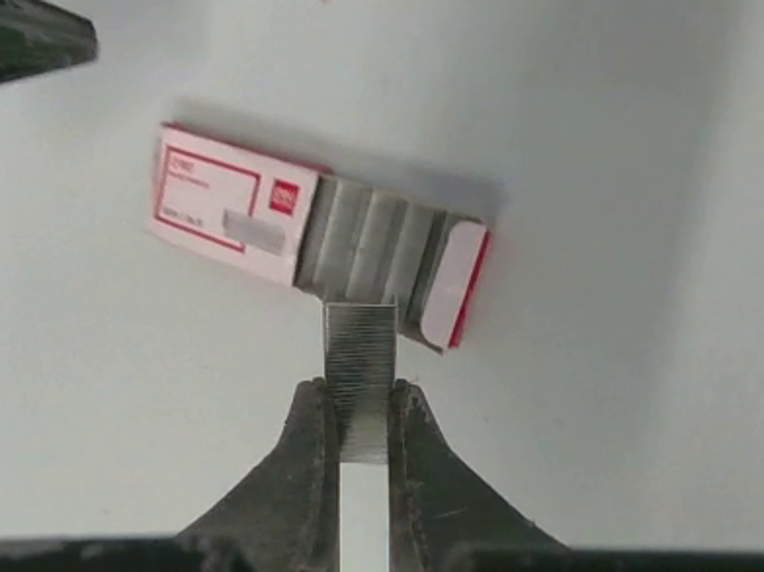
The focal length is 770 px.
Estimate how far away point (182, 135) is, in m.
0.266
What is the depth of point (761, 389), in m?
0.195
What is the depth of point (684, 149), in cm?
19.9
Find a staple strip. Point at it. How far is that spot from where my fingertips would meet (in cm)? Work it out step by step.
Where the fingertips would meet: at (368, 401), depth ≈ 14.9 cm
Staple strip: at (362, 350), depth ≈ 13.5 cm
Ahead = object depth - fingertip depth = 13.5 - 14.9 = -1.4 cm
Right of the fingertips ≈ -0.1 cm
Down from the fingertips ≈ -1.1 cm
Straight-line distance = √(ahead² + right² + down²) = √((-1.4)² + (-0.1)² + (-1.1)²) = 1.8 cm
